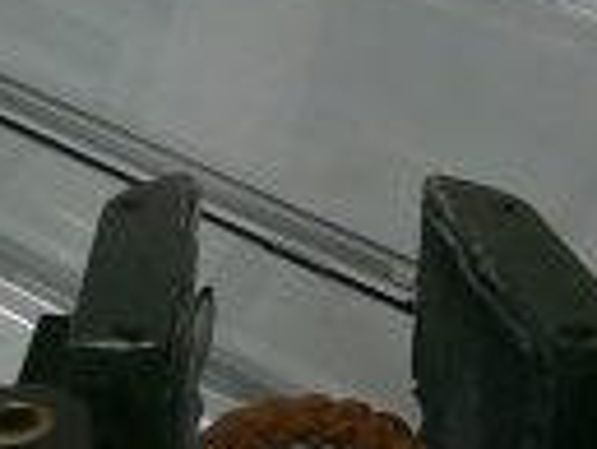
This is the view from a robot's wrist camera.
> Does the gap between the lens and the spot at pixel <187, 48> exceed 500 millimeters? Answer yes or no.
no
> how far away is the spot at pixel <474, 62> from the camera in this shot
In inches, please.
8.9 inches
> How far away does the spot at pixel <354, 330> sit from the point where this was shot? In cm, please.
17.1 centimeters
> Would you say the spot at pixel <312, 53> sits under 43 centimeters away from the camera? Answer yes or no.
yes
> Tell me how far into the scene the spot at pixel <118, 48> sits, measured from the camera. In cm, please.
22.7 centimeters
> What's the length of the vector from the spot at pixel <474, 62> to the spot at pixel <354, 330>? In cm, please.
8.3 centimeters
